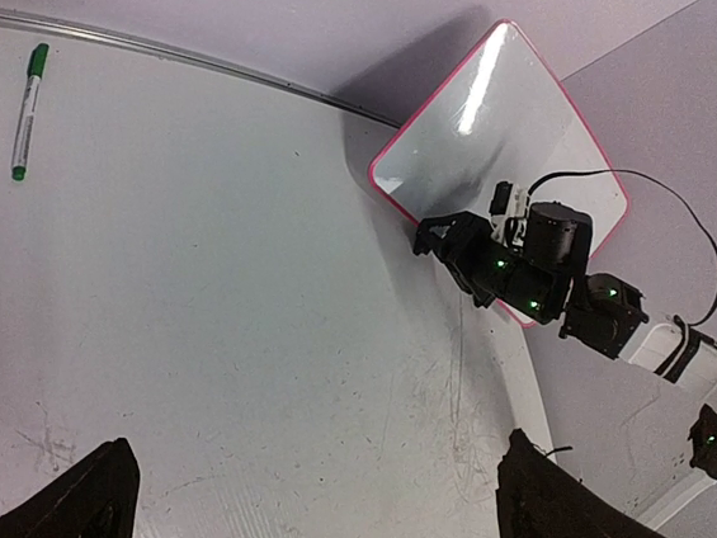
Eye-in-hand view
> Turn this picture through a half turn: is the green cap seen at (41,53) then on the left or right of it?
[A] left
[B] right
B
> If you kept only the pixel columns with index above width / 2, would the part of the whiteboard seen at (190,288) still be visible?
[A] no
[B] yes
A
